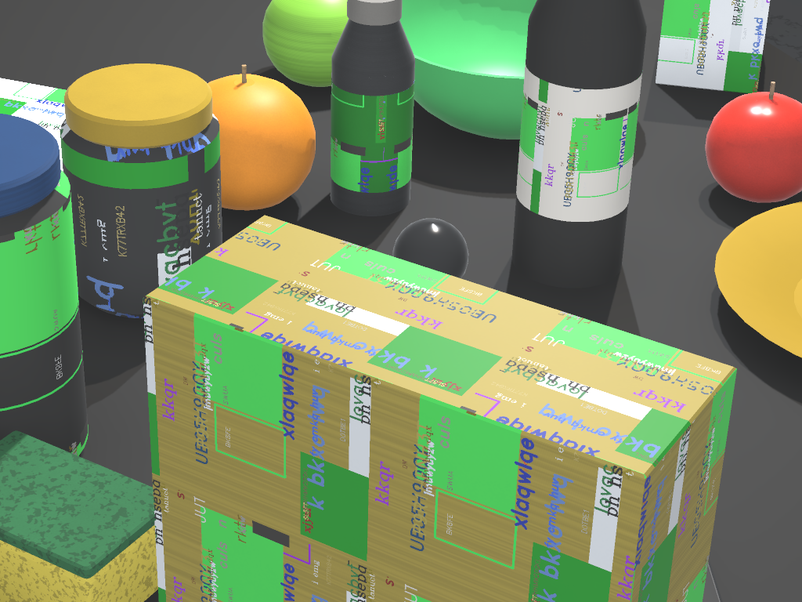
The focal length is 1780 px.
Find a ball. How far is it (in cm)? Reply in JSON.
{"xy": [433, 246], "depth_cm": 91.5}
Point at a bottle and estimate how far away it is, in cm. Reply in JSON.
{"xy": [372, 111], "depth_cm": 97.9}
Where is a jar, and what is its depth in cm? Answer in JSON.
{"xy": [140, 179], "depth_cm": 86.4}
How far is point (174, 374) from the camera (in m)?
0.549
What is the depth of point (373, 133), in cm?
98.6
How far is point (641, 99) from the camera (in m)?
1.161
